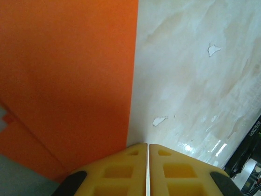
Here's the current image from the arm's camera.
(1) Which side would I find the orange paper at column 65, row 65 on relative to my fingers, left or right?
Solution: Left.
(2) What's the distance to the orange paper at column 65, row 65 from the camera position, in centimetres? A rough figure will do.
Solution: 5cm.
